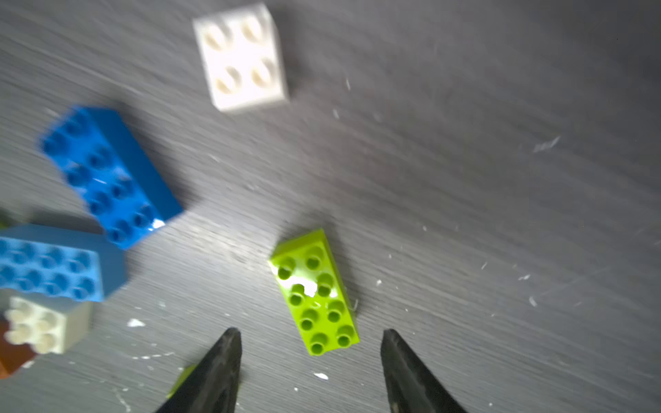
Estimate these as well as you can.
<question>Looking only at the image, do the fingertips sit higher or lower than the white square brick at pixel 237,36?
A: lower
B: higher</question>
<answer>A: lower</answer>
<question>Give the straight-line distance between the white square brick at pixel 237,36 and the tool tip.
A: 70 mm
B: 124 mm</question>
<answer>B: 124 mm</answer>
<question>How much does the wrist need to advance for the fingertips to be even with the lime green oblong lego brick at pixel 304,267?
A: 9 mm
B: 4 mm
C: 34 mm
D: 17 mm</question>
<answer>C: 34 mm</answer>
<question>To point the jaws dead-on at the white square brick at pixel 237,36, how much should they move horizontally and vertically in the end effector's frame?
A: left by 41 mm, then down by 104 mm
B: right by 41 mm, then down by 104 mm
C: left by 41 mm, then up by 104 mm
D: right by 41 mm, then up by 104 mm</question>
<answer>C: left by 41 mm, then up by 104 mm</answer>
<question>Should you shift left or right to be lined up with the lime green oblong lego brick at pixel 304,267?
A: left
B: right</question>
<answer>A: left</answer>
